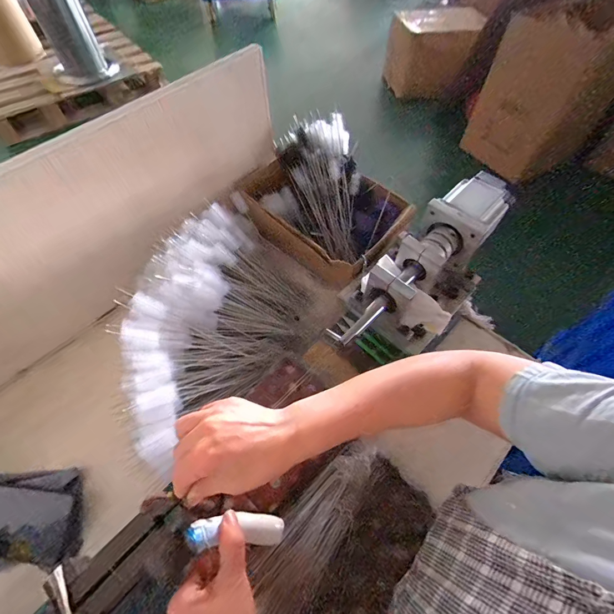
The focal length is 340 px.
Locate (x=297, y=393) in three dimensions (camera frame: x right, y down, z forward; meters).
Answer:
(-0.012, 0.118, 0.461)

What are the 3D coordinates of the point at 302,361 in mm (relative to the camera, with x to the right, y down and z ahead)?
(-6, 79, 493)

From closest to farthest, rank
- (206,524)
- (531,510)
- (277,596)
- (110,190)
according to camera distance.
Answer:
(531,510)
(206,524)
(277,596)
(110,190)

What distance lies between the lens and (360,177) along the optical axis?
635 millimetres

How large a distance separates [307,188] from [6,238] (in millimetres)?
473

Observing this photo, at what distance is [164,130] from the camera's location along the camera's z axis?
0.505m

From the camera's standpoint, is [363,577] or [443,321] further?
[443,321]

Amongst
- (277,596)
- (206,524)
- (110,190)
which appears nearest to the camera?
(206,524)

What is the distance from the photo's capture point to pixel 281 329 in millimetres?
550

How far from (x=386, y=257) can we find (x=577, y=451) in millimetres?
310

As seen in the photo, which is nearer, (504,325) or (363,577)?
(363,577)

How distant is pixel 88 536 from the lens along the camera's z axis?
0.438 metres

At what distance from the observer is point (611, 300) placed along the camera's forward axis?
392mm

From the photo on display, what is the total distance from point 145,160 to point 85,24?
2359mm

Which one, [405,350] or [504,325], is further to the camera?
[504,325]

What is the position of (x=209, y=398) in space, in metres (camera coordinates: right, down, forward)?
(-0.133, 0.124, 0.459)

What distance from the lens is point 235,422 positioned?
0.293 meters

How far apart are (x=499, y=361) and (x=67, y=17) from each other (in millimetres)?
2903

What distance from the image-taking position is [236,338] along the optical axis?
1.645 ft

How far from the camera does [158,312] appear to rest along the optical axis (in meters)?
0.432

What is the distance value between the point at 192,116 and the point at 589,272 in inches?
22.12

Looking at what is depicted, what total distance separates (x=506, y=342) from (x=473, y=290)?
0.111m

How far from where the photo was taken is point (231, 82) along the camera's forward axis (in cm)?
51.9
